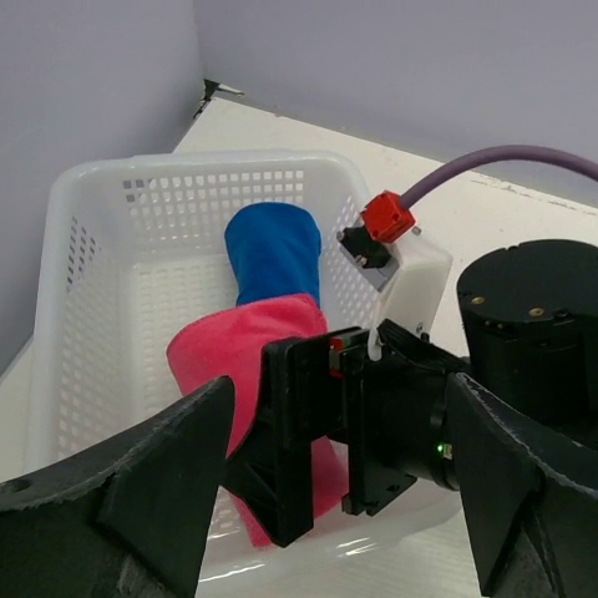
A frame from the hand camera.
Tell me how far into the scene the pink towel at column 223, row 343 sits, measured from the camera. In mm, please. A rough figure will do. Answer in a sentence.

The estimated depth of the pink towel from the camera is 338 millimetres.

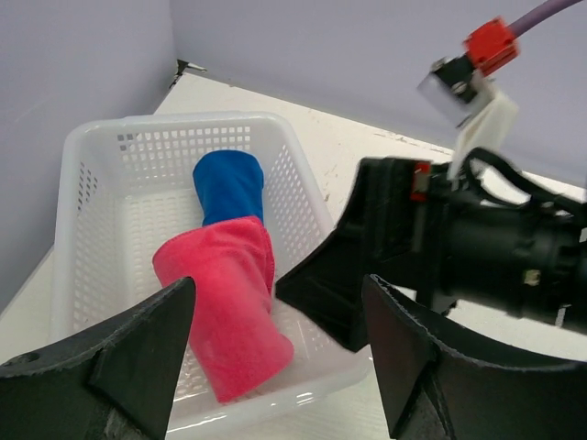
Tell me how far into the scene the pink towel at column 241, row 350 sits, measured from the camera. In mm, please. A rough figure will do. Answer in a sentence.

The estimated depth of the pink towel from the camera is 307 millimetres.

